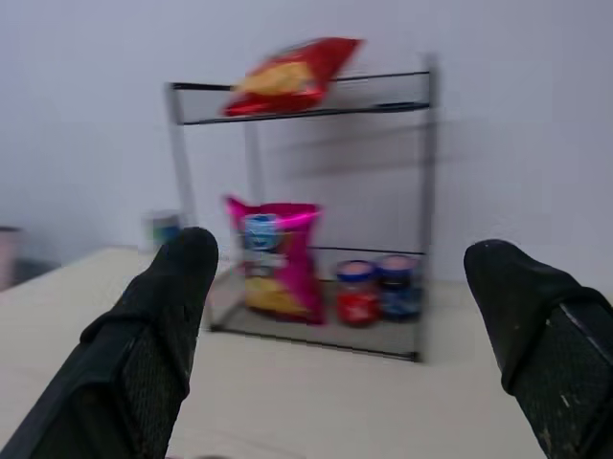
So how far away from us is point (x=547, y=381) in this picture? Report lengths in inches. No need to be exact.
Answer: about 3 in
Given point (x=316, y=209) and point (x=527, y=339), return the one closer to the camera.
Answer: point (x=527, y=339)
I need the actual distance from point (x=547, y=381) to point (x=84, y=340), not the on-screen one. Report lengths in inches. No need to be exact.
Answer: about 3 in
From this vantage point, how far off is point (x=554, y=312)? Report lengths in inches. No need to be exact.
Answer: about 3 in
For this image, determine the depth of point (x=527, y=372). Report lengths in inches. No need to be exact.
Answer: about 3 in
